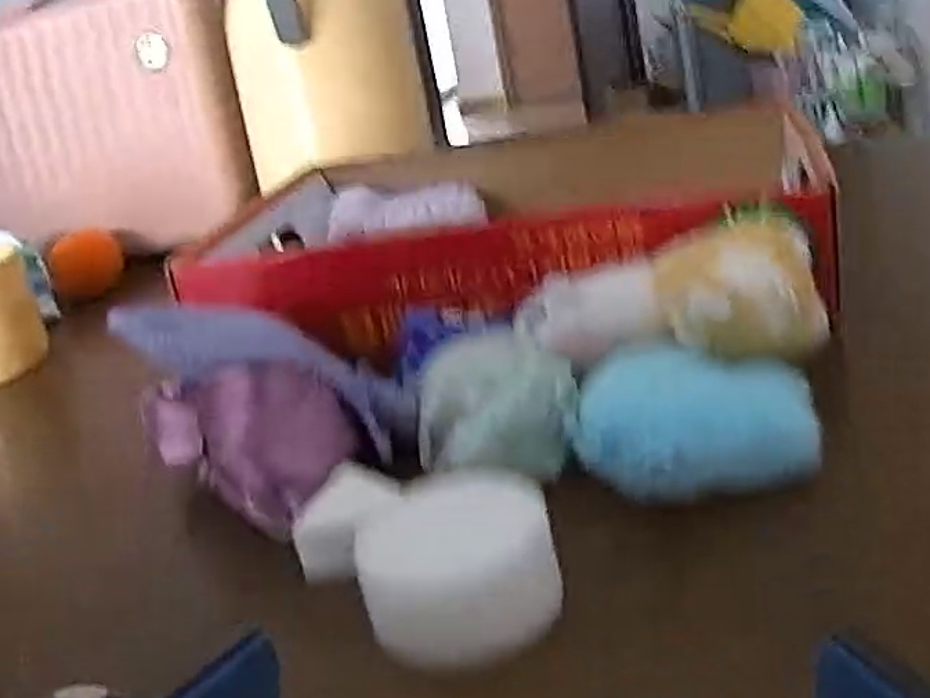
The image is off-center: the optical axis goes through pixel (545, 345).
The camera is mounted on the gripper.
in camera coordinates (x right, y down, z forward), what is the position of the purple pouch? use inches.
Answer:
[-4.2, 0.7, 14.5]
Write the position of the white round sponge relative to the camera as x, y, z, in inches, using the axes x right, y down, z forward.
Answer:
[-1.0, 1.9, 11.3]
